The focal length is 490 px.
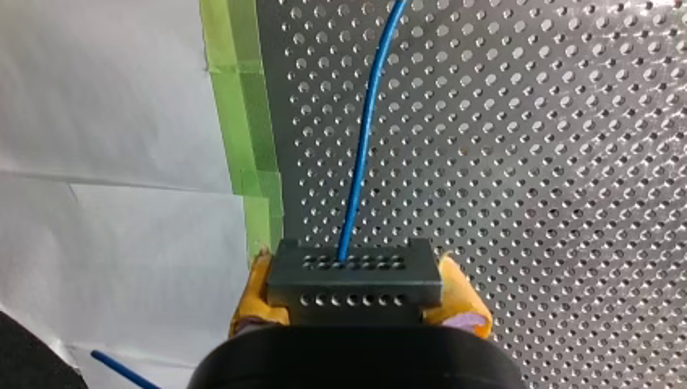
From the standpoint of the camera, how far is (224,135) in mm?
463

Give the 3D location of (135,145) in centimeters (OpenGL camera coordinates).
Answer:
(-20.9, 6.3, -48.7)

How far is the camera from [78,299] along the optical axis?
602 millimetres

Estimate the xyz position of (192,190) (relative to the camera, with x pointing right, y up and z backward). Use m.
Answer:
(-0.156, 0.018, -0.495)

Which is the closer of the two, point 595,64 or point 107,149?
point 595,64

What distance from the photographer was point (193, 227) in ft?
1.694

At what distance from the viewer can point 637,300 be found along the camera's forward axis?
18.26 inches

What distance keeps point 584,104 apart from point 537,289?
0.181 meters

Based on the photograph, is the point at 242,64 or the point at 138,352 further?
the point at 138,352

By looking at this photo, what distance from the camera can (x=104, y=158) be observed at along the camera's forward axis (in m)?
0.503

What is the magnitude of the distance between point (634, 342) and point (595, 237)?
126 millimetres

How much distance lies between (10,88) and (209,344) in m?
0.345

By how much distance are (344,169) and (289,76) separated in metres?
0.097

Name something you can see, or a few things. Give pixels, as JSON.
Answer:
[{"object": "black connector", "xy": [354, 271]}, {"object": "blue cable", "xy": [365, 122]}]

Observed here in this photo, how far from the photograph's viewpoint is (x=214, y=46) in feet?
1.409

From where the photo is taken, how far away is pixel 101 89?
18.46 inches

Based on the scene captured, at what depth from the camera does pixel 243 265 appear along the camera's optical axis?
524 mm

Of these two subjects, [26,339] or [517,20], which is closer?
[517,20]
